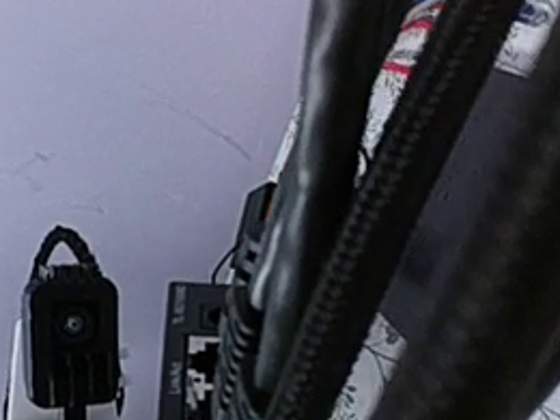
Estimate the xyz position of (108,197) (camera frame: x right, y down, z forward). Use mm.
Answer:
(-167, -13, 707)

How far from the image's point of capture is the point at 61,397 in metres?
0.258

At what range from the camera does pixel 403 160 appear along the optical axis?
0.063 meters

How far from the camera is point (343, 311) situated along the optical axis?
6.7 centimetres

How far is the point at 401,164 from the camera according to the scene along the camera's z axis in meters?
0.063

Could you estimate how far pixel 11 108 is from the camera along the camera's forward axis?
65.6 centimetres

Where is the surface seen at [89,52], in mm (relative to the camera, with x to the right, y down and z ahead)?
(-181, -152, 677)

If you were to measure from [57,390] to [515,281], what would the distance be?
0.805ft

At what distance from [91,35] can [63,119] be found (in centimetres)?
8.5

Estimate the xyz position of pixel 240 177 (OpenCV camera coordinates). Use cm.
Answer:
(-4.1, -3.3, 75.8)

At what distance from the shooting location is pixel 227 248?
766 mm

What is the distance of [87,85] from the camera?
26.84 inches

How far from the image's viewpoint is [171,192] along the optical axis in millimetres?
732

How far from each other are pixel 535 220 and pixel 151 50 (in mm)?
694

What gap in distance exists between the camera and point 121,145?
70.4 cm

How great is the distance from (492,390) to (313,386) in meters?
0.030
